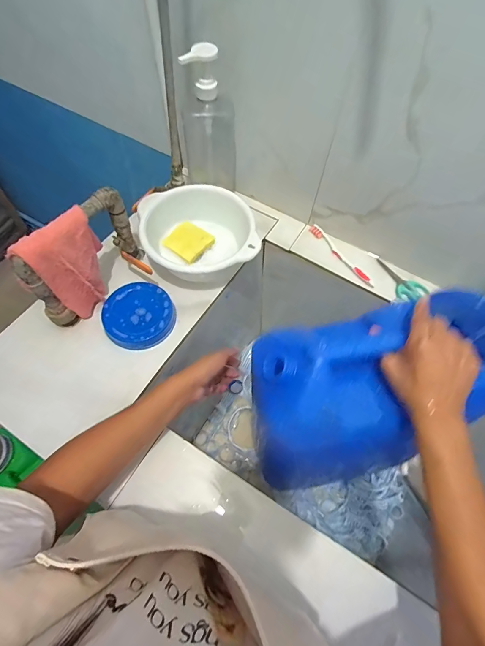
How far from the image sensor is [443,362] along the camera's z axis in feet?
1.17

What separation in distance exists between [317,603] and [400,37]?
71.2cm

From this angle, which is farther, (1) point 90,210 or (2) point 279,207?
(2) point 279,207

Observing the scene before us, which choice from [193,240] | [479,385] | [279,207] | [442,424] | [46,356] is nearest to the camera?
[442,424]

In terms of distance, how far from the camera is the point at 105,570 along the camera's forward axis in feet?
0.79

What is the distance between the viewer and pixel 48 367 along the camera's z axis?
0.57 metres

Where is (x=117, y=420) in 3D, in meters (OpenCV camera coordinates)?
(-0.161, 0.125, 0.427)

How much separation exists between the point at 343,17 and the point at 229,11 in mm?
193

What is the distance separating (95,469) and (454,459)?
0.39 meters

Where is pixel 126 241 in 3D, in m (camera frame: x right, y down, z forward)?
(-0.209, -0.148, 0.601)

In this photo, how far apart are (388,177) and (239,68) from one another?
30.9 centimetres

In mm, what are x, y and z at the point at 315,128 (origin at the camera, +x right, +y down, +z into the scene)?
(120, -321, 548)

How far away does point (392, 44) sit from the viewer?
0.42 m

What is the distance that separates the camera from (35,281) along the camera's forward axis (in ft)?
1.57

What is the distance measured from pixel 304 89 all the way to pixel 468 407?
51.8 cm

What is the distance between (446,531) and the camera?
31.5 centimetres

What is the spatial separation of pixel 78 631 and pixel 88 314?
1.590 ft

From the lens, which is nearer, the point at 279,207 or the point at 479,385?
the point at 479,385

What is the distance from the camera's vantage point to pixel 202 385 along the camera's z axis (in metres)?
0.50

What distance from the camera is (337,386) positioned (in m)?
0.39

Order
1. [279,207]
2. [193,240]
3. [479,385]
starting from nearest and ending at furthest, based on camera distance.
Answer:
[479,385], [193,240], [279,207]

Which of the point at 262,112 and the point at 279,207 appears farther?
the point at 279,207

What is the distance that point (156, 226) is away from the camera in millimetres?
621
